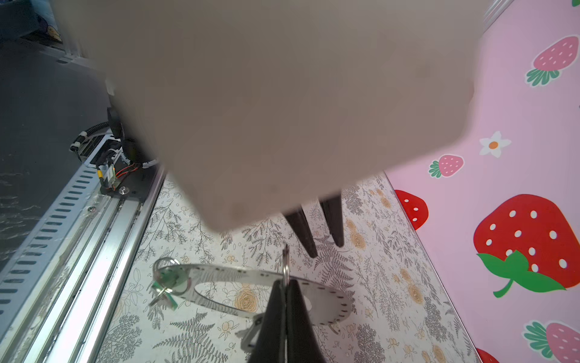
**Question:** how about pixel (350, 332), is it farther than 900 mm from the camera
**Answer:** No.

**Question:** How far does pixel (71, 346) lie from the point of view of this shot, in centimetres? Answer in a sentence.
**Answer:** The depth of pixel (71, 346) is 24.5 cm.

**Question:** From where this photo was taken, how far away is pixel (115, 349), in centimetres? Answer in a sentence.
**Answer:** Pixel (115, 349) sits 25.7 cm from the camera.

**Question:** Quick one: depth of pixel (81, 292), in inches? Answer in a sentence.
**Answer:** Along the camera's viewing axis, pixel (81, 292) is 10.9 in out.

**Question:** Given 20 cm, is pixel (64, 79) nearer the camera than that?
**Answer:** No.

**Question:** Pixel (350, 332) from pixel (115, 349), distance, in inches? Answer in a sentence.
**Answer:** The distance from pixel (350, 332) to pixel (115, 349) is 14.3 in.

